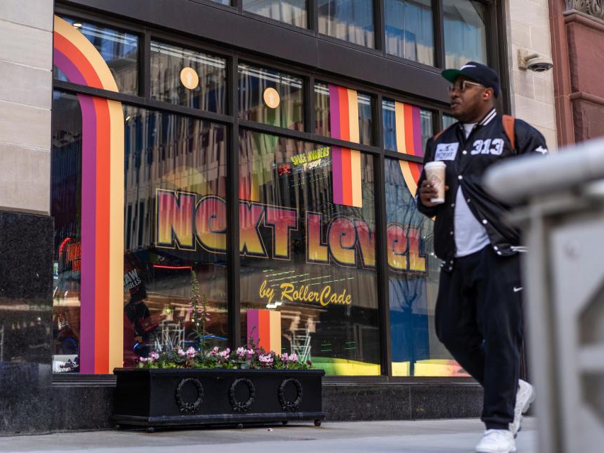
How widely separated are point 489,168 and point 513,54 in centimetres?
682

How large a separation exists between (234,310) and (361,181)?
7.16ft

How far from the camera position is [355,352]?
890cm

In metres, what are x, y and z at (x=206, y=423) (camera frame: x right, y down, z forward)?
(-0.70, 1.45, 6.57)

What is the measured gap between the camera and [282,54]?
8.62 m

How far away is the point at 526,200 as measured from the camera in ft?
4.26

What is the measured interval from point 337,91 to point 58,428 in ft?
14.9

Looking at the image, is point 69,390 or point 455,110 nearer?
point 455,110

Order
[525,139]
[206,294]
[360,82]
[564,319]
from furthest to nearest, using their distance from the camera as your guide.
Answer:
[360,82], [206,294], [525,139], [564,319]

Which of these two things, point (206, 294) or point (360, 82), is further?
point (360, 82)

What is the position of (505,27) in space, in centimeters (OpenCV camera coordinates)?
(248, -244, 1094)

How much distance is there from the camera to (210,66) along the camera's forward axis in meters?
8.23

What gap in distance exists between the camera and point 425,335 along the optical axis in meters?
9.59

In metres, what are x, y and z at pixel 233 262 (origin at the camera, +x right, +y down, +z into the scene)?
(-0.61, 0.33, 7.96)

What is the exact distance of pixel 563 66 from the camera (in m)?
11.3

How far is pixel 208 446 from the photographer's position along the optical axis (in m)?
5.12

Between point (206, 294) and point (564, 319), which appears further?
point (206, 294)

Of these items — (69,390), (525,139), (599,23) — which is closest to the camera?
(525,139)

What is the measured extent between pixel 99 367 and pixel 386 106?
4.35 metres

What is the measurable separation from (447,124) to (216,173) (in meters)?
3.37

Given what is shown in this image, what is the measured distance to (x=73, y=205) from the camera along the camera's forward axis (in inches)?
276

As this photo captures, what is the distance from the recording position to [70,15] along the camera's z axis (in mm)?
7252

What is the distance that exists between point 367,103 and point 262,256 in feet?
7.31
